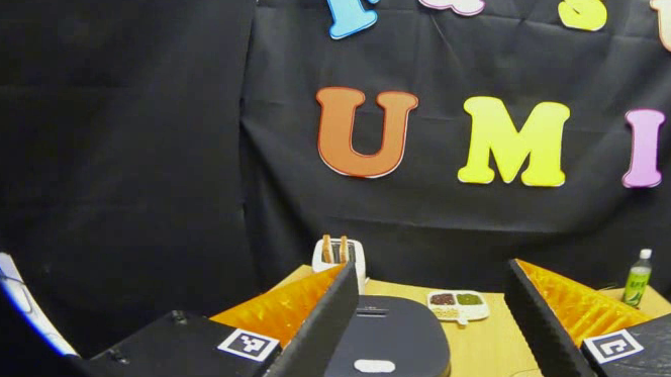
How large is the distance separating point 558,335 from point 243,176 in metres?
1.069

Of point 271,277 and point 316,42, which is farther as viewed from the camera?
point 271,277

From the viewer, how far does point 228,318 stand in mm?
103

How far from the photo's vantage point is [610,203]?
0.712m

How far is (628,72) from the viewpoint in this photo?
2.018ft

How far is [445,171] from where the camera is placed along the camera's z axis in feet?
2.912

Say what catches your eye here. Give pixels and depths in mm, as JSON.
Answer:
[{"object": "white toaster", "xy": [338, 256], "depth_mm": 765}, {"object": "green bottle", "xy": [637, 278], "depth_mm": 485}, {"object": "dark rice cooker", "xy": [387, 364], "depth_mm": 349}, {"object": "small divided dish", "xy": [458, 304], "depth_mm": 721}]

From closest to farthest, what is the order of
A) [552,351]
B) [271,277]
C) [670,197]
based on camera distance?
[552,351] → [670,197] → [271,277]

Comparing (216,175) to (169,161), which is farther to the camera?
(216,175)

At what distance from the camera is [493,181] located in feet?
2.791

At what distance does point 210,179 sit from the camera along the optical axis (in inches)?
37.90

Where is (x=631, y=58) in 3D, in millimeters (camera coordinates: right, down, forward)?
(891, -434, 597)

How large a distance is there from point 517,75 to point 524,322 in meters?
0.909

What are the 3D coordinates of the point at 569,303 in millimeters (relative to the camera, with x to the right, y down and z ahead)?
(76, 52, 87)

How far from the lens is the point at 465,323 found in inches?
25.06

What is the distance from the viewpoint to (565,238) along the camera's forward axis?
789 mm

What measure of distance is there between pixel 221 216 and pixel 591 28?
137.5 centimetres

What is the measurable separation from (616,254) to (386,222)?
773 millimetres
